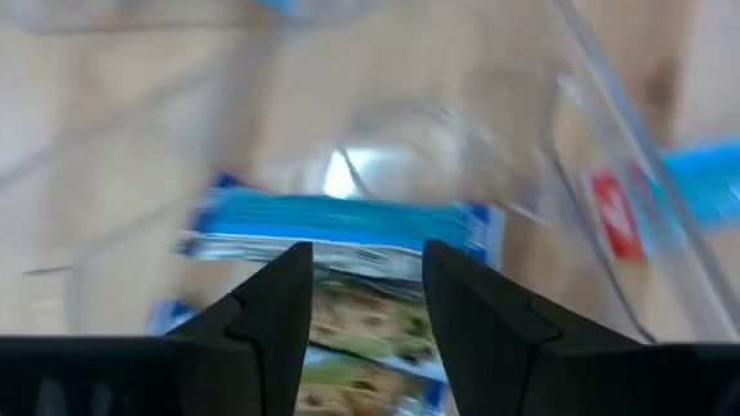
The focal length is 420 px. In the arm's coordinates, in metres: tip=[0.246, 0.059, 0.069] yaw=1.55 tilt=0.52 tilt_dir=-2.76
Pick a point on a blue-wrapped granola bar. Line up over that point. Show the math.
Blue-wrapped granola bar: at (343, 229)
Going straight down, the gripper lands at: (391, 254)
Error right in the image ≈ -0.020 m
Error up in the image ≈ 0.011 m
Image right, in the arm's axes = (cos(yaw), sin(yaw)) = (cos(1.55), sin(1.55)) = (0.021, 1.000)
Image up, in the arm's axes = (-sin(yaw), cos(yaw)) = (-1.000, 0.021)
Move = error right × image right + error up × image up = -0.020 × (0.021, 1.000) + 0.011 × (-1.000, 0.021) = (-0.011, -0.020) m
Target = tip + move = (0.246, 0.059) + (-0.011, -0.020) = (0.235, 0.039) m
Length of the move = √((-0.011)² + (-0.020)²) = 0.023 m
Lined up before moving (within 0.02 m)? 0.023 ≥ 0.02, so no
